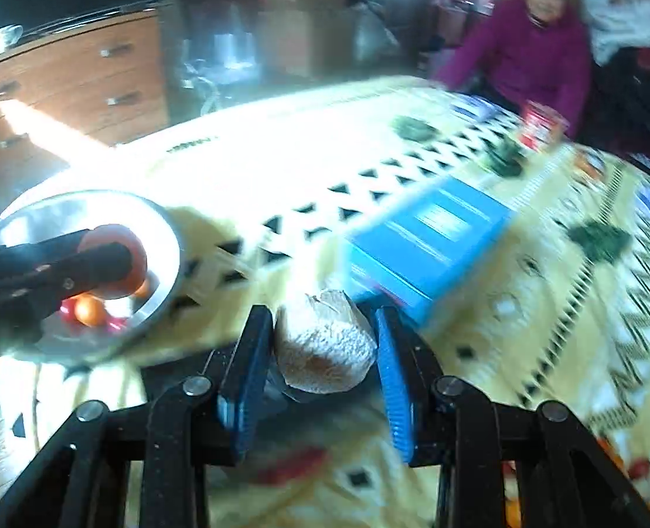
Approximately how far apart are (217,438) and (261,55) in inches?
72.95

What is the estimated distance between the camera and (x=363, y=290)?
287 mm

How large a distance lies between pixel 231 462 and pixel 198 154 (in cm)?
66.3

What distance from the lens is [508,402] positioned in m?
0.326

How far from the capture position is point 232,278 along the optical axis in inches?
16.59

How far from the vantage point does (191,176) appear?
1.923 feet

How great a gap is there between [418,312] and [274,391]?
11.8cm

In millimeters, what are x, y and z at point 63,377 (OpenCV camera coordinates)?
(-264, 123, 283)

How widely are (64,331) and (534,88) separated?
146.1cm

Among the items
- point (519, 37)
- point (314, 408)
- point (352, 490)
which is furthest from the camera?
point (519, 37)

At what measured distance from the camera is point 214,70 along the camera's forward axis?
4.388 ft

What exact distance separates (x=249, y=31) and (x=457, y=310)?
170.4 cm

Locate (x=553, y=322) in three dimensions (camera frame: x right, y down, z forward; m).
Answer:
(0.295, 0.081, 0.396)

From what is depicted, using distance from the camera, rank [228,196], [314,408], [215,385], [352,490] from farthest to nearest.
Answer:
[228,196] → [352,490] → [314,408] → [215,385]

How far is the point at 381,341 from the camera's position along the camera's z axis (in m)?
0.107

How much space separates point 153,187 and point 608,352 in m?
0.730

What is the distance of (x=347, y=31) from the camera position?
62.00 inches

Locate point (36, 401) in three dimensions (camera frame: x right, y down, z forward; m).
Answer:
(-0.288, 0.148, 0.258)

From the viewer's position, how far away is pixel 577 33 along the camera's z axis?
84.4cm

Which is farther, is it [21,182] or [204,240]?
[21,182]

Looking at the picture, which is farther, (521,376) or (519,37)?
(519,37)

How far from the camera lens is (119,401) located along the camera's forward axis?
0.279 meters

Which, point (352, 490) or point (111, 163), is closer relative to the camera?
point (352, 490)
